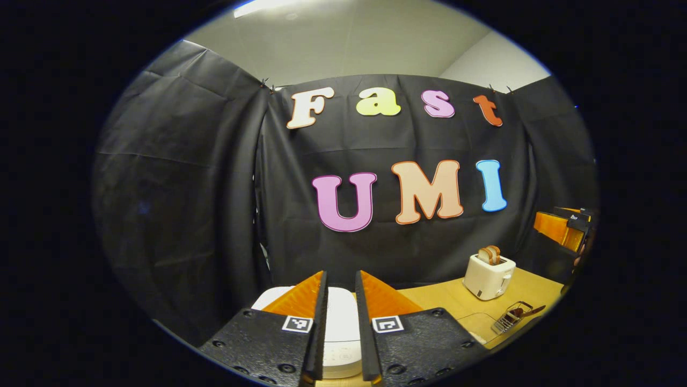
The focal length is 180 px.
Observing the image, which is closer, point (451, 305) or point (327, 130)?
point (451, 305)

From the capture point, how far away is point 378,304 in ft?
0.29

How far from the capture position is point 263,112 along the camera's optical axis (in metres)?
0.81

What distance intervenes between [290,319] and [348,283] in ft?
2.45

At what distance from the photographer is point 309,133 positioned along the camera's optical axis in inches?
31.79

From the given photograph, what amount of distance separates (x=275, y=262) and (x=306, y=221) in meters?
0.30

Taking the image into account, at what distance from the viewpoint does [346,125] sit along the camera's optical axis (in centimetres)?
76.9

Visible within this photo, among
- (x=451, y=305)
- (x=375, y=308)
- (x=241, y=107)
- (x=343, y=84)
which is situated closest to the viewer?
(x=375, y=308)

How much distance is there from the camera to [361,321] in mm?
70

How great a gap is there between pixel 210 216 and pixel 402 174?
792 mm

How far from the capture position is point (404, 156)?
2.257 ft

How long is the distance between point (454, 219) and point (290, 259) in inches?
31.05

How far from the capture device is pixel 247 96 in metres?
0.68

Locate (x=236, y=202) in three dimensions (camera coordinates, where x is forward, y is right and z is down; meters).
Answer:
(0.655, -0.468, 0.040)

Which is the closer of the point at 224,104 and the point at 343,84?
the point at 224,104

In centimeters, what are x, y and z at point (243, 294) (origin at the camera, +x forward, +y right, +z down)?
(57.1, -46.3, 52.7)

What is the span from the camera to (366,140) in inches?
29.08

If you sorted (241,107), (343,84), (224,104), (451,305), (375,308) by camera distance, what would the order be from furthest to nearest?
(343,84) → (241,107) → (224,104) → (451,305) → (375,308)

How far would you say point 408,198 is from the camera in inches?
26.24

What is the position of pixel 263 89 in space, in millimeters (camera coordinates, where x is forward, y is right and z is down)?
(807, -504, -756)

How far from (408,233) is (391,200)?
0.584 feet

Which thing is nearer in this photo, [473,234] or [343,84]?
[473,234]

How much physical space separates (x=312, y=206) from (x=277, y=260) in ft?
1.20
